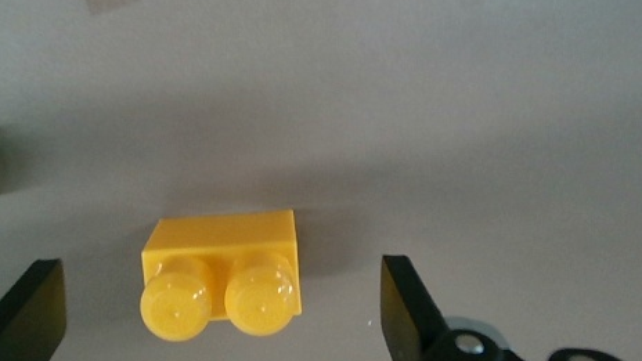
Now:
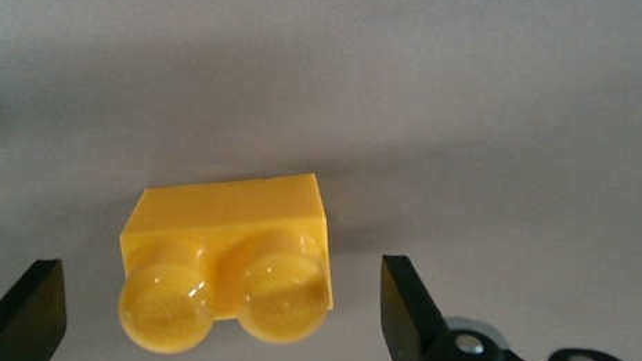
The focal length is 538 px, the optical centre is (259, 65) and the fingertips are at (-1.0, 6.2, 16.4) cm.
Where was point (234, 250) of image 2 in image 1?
[226, 265]
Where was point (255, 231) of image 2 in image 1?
[242, 252]
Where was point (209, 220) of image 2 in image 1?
[208, 243]
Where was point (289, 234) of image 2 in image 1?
[269, 254]
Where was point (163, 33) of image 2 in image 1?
[178, 97]
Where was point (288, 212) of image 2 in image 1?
[268, 238]
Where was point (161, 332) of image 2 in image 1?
[171, 324]
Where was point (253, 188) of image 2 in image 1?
[244, 220]
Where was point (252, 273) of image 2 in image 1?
[239, 282]
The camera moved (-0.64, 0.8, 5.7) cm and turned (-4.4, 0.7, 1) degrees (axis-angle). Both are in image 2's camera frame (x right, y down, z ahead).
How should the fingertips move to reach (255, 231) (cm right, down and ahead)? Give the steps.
Same point in image 1: (242, 252)
Lens distortion: small
With the camera's turn undone = (242, 252) rotated by (4.4, -0.7, -1) degrees = (239, 207)
Shift in y = 207 - 231 = -24 px
Pixels from centre = 207 - 65 = 142 px
Depth = (focal length * move down - pixels from centre * move ahead) / shift = (538 * 0.8 - 142 * 5.7) / (-24) = (430.4 - 809.4) / (-24) = -379 / (-24) = 15.8 cm
Right of the camera = (x - centre x) * depth / focal length = (255 - 259) * 15.8 / 538 = -0.1 cm
Down from the camera = (y - centre y) * depth / focal length = (231 - 65) * 15.8 / 538 = 4.9 cm
Offset = (right, down, depth) - fingertips = (-0.1, 4.9, 15.8) - (-1.0, 6.2, 16.4) = (0.9, -1.3, -0.6) cm
Between the fingers? maybe
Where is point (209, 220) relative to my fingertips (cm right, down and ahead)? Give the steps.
Same point in image 1: (208, 243)
Lens distortion: small
With the camera's turn undone = (208, 243) rotated by (4.4, -0.7, -1) degrees = (205, 199)
Shift in y = 199 - 220 = -21 px
Pixels from centre = 199 - 65 = 134 px
Depth = (focal length * move down - pixels from centre * move ahead) / shift = (538 * 0.8 - 134 * 5.7) / (-21) = (430.4 - 763.8) / (-21) = -333.4 / (-21) = 15.9 cm
Right of the camera = (x - centre x) * depth / focal length = (209 - 259) * 15.9 / 538 = -1.5 cm
Down from the camera = (y - centre y) * depth / focal length = (220 - 65) * 15.9 / 538 = 4.6 cm
Offset = (right, down, depth) - fingertips = (-1.5, 4.6, 15.9) - (-1.0, 6.2, 16.4) = (-0.5, -1.6, -0.5) cm
Between the fingers? maybe
